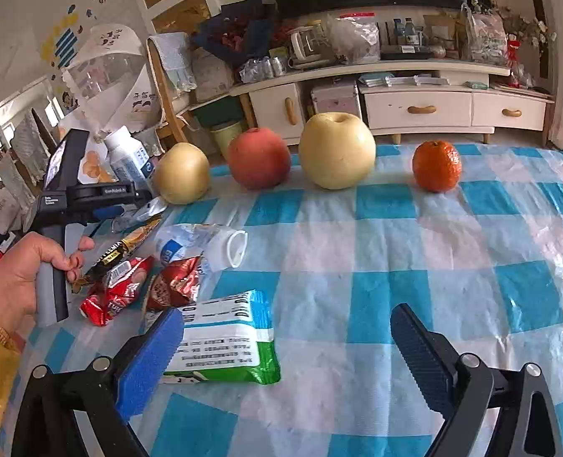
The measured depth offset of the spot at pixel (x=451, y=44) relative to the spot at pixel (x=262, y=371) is 0.71 m.
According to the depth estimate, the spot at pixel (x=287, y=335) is 0.16 m from the camera.
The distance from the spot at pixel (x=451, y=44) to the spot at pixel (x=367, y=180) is 1.32 m.
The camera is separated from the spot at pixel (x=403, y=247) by 0.18 m.
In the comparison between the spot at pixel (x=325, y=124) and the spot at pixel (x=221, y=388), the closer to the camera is the spot at pixel (x=221, y=388).
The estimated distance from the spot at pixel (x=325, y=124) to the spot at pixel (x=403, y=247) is 0.13 m.
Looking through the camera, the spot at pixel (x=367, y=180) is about 0.26 m away.
